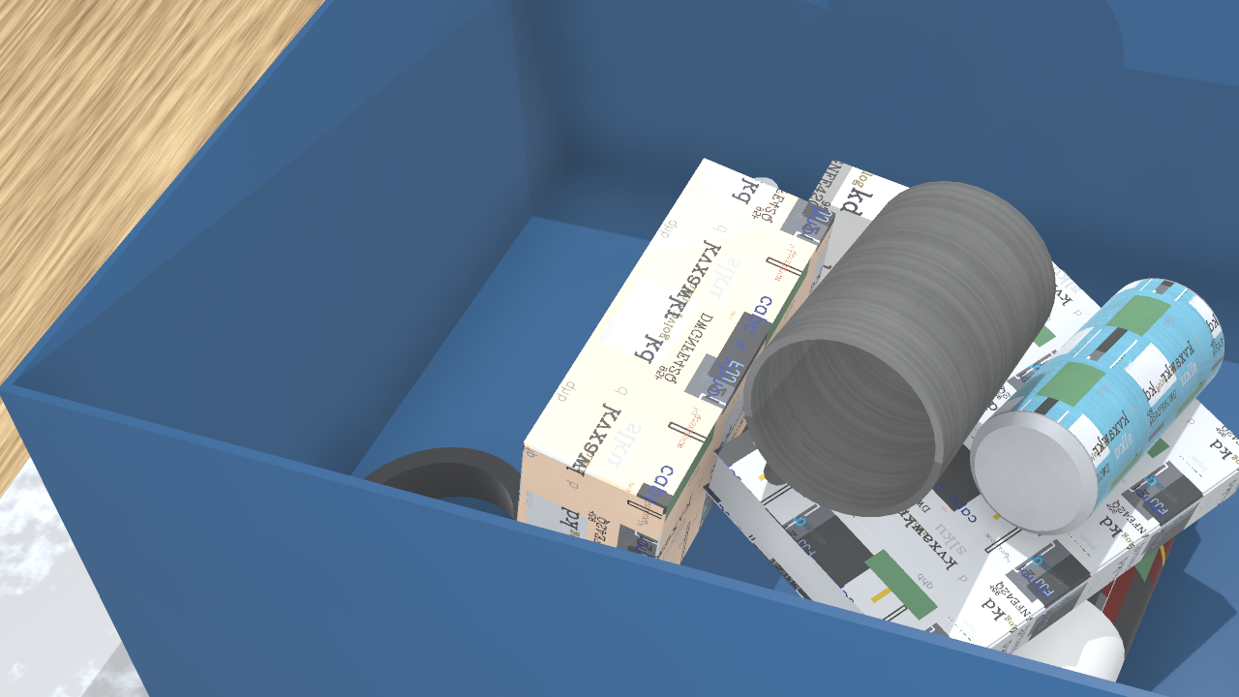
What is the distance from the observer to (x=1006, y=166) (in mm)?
1169

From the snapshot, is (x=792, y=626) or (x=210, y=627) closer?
(x=792, y=626)

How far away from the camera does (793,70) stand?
3.895 ft

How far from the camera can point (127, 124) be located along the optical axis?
2.450m

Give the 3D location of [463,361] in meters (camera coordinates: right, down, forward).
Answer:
(-0.078, 0.006, 1.210)

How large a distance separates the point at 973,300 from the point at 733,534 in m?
0.259

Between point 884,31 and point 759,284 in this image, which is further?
point 884,31

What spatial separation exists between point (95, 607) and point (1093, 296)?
49.5cm

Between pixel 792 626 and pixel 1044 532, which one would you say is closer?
pixel 792 626

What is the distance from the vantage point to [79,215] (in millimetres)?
2359

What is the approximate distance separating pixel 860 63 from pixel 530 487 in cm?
32.9

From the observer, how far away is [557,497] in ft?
3.075

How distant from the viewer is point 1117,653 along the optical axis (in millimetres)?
970

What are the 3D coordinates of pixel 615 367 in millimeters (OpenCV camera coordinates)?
(-2, 7, 945)

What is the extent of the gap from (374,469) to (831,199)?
0.254 meters

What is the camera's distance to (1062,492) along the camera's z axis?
3.013 ft

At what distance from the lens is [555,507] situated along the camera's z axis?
0.943 metres
